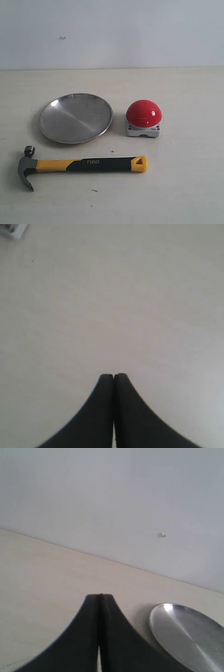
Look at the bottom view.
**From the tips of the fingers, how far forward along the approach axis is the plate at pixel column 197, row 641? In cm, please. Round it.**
The plate at pixel column 197, row 641: 27 cm.

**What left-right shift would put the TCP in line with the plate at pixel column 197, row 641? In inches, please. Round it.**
Estimate: 8 in to the right.

